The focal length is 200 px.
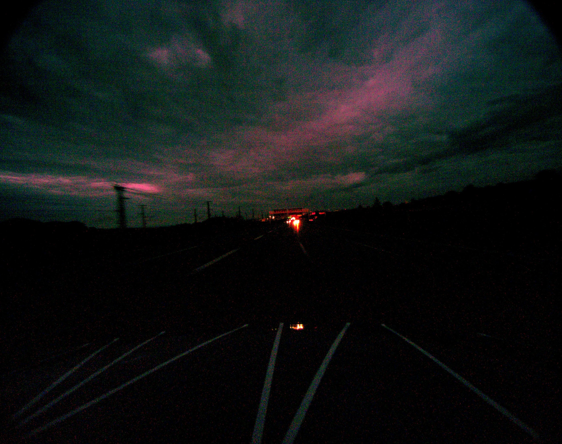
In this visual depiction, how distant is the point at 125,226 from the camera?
4073 cm

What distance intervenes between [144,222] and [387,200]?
93183 millimetres

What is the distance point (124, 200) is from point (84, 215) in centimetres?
709

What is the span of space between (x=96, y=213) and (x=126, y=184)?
27.3ft

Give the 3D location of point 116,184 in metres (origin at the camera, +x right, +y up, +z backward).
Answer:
(-33.44, 7.98, -39.81)

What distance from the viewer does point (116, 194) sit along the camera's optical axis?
131 ft

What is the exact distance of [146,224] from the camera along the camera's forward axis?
7776cm

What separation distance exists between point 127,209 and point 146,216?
4201 cm

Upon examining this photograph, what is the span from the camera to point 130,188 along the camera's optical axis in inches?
1626

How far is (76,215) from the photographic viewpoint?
122 ft

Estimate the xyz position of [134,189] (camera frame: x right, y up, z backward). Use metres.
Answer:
(-31.45, 7.35, -41.99)

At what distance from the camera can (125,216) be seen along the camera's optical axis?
40909mm

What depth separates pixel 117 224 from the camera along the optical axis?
39.7 meters

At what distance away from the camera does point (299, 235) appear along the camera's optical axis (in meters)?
21.8

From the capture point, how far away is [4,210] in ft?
90.2

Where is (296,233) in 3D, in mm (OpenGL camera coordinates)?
(1898, -1221, -25411)
